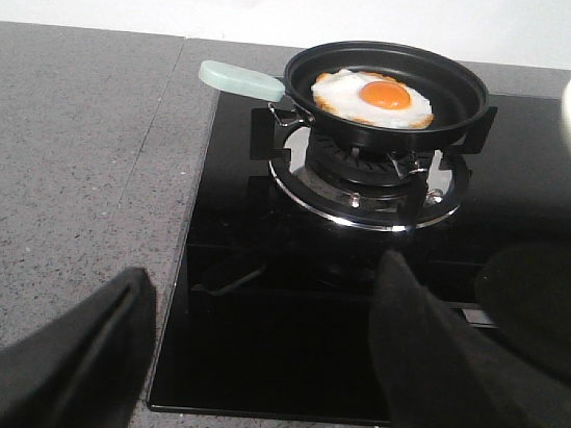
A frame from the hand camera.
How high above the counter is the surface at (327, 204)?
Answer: About 1.6cm.
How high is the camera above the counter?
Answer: About 27.3cm.
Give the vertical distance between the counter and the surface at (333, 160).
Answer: About 3.7cm.
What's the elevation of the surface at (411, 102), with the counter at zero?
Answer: About 7.5cm.
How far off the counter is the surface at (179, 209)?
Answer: About 0.0cm.
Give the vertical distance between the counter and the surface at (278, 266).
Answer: About 0.0cm.
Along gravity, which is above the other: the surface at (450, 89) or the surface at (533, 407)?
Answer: The surface at (533, 407).
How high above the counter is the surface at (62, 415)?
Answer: About 19.7cm.
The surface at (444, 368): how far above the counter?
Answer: About 19.7cm.
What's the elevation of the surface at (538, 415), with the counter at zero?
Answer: About 21.0cm.
